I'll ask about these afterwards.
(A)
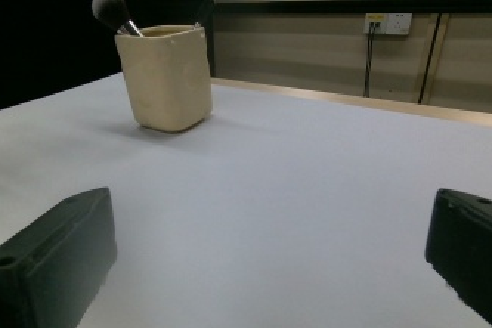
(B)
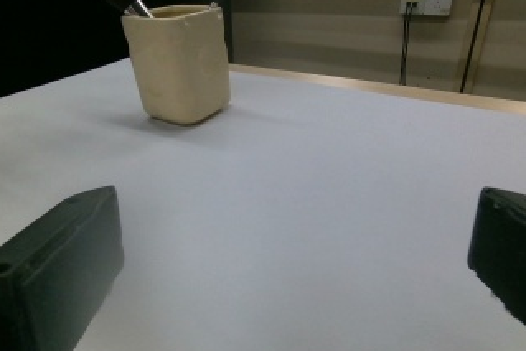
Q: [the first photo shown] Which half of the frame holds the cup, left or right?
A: left
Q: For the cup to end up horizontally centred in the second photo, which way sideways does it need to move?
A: right
